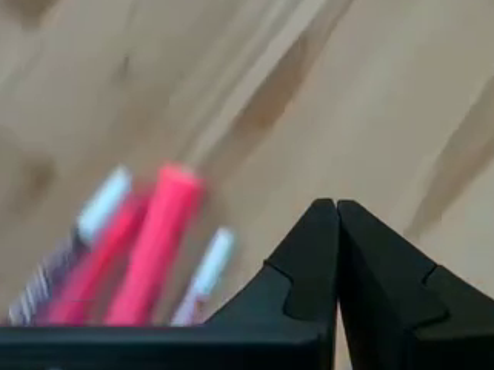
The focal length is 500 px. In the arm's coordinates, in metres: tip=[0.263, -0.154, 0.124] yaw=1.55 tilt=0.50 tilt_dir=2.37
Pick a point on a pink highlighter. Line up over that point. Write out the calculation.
Pink highlighter: pixel (174, 204)
Where the gripper would land: (224, 186)
Error right in the image: about -0.022 m
Error up in the image: about -0.006 m
Image right, in the arm's axes = (cos(yaw), sin(yaw)) = (cos(1.55), sin(1.55)) = (0.021, 1.000)
Image up, in the arm's axes = (-sin(yaw), cos(yaw)) = (-1.000, 0.021)
Move = error right * image right + error up * image up = -0.022 * (0.021, 1.000) + (-0.006) * (-1.000, 0.021) = (0.006, -0.022) m
Goal = tip + move = (0.263, -0.154) + (0.006, -0.022) = (0.269, -0.176) m
Length of the move = sqrt(0.006^2 + (-0.022)^2) = 0.023 m
Lined up before the move (within 0.02 m)? 0.023 >= 0.02, so no
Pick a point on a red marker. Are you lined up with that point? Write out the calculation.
Red marker: pixel (68, 312)
Where the gripper would land: (224, 186)
Error right in the image: about -0.065 m
Error up in the image: about -0.050 m
Image right, in the arm's axes = (cos(yaw), sin(yaw)) = (cos(1.55), sin(1.55)) = (0.021, 1.000)
Image up, in the arm's axes = (-sin(yaw), cos(yaw)) = (-1.000, 0.021)
Move = error right * image right + error up * image up = -0.065 * (0.021, 1.000) + (-0.050) * (-1.000, 0.021) = (0.049, -0.066) m
Goal = tip + move = (0.263, -0.154) + (0.049, -0.066) = (0.312, -0.220) m
Length of the move = sqrt(0.049^2 + (-0.066)^2) = 0.082 m
Lined up (within 0.02 m)? 0.082 >= 0.02, so no
